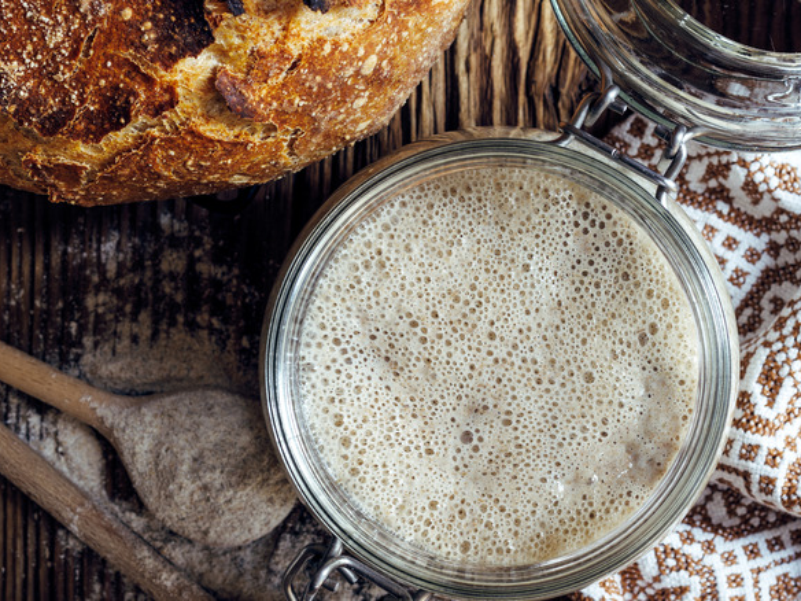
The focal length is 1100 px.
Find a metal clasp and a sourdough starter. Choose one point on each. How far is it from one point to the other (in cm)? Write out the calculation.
Metal clasp: at (619, 106), depth ~ 24.5 cm
Sourdough starter: at (497, 367), depth ~ 23.7 cm
Difference in the image plane ~ 6.4 cm
Depth difference = 24.5 - 23.7 = 0.8 cm
Distance = sqrt(difference in the image plane**2 + depth difference**2) = sqrt(6.4**2 + 0.8**2) = 6.4 cm
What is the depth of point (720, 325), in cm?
23.4
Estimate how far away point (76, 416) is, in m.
0.27
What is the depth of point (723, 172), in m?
0.27
